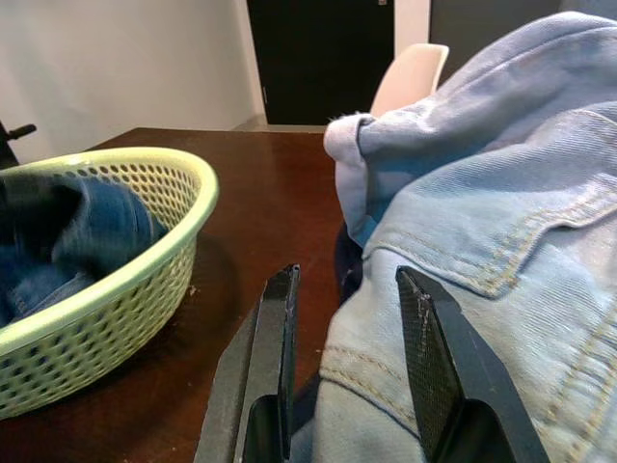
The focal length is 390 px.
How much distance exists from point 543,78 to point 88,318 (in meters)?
0.231

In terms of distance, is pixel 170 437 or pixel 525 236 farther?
pixel 170 437

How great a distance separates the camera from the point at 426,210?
169 mm

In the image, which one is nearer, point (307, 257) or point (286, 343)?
point (286, 343)

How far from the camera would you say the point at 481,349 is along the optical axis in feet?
0.250

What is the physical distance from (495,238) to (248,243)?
243mm

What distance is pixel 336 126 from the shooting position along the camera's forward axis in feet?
0.674

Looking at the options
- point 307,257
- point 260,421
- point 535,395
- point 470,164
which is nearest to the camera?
point 260,421

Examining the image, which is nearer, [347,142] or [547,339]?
[547,339]

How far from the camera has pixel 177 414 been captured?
0.690 feet

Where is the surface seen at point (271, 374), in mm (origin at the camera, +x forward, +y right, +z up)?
(70, -7, -27)

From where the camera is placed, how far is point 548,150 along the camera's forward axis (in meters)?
0.153

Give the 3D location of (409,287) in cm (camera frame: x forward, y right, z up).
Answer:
(10.0, 2.6, -1.6)

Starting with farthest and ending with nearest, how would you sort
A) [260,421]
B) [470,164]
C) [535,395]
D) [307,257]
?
[307,257], [470,164], [535,395], [260,421]

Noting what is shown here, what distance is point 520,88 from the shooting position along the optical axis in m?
0.162

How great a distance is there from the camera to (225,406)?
0.066m

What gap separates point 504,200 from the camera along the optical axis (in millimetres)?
156

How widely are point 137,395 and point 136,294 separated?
0.206 feet

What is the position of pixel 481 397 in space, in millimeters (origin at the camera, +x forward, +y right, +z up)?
(66, 30, -30)

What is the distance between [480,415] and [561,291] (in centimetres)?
7.1

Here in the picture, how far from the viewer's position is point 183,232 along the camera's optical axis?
0.700 ft

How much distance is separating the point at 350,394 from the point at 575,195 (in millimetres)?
112

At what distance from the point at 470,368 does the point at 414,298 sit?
26mm
